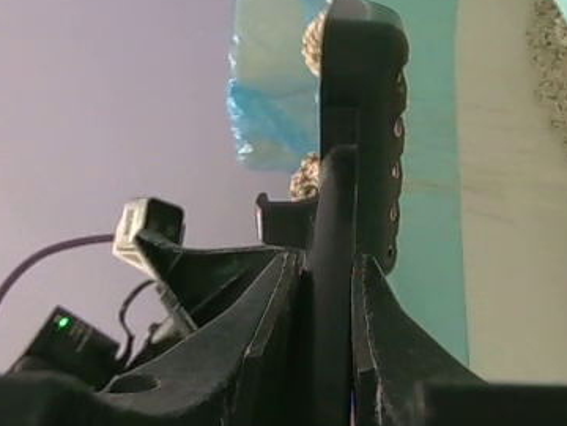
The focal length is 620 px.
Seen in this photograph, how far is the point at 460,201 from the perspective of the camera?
0.398 m

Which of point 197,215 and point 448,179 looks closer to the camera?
point 448,179

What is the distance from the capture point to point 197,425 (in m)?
0.052

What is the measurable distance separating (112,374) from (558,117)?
0.349 meters

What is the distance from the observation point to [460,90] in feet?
1.380

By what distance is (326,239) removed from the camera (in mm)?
144

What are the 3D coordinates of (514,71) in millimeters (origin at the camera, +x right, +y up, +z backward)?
(165, 101, -424)

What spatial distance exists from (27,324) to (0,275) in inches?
2.90

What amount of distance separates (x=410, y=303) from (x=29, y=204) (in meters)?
0.640

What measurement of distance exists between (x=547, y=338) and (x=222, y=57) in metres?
0.632

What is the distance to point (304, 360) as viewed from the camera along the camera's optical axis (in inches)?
4.64

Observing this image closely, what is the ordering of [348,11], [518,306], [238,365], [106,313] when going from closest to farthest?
[238,365] → [348,11] → [518,306] → [106,313]

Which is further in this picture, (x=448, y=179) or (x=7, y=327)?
(x=7, y=327)

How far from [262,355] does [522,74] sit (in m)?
0.396

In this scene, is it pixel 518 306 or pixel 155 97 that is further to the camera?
pixel 155 97

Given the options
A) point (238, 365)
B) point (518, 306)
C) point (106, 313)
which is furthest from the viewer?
point (106, 313)

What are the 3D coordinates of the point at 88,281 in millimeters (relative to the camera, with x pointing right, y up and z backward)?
(-254, -89, -848)

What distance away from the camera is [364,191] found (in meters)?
0.184

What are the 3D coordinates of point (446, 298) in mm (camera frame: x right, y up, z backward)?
(101, -53, -378)

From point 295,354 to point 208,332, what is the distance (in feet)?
0.089

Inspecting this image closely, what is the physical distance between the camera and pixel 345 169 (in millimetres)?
170

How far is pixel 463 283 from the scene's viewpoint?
0.383 m

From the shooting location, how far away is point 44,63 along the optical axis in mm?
875
